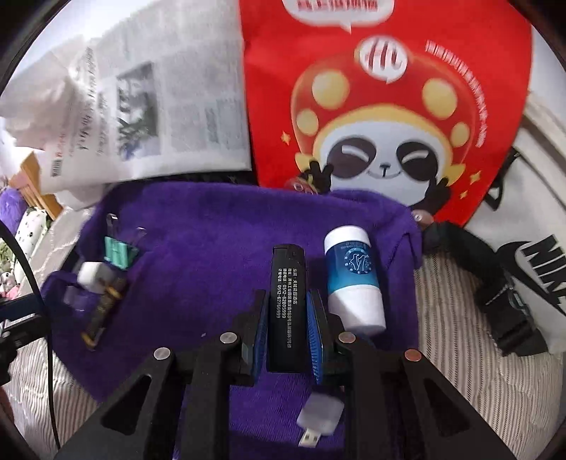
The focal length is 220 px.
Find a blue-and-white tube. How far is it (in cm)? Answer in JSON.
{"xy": [353, 279], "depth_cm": 12.9}
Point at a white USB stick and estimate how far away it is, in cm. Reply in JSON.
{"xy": [318, 421], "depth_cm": 8.7}
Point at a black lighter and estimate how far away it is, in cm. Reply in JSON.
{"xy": [285, 304], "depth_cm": 11.7}
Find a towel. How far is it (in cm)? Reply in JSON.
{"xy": [198, 248], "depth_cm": 18.7}
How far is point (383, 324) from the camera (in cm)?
11.2
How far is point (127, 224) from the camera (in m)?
0.207
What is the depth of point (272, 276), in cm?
12.7
